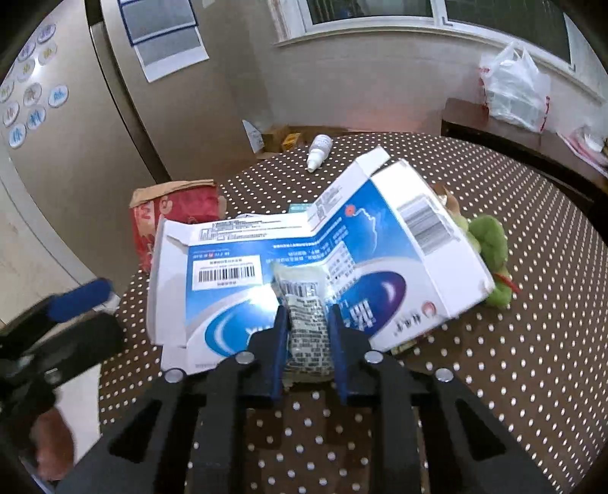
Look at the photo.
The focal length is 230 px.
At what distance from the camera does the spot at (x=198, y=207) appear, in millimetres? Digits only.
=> 173
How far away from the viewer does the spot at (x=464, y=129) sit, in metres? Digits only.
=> 0.45
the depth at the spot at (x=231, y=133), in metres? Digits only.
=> 0.92
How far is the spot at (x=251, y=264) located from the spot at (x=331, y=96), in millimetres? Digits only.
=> 1185
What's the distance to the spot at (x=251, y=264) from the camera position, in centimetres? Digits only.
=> 15
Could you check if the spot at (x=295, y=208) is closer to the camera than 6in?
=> no
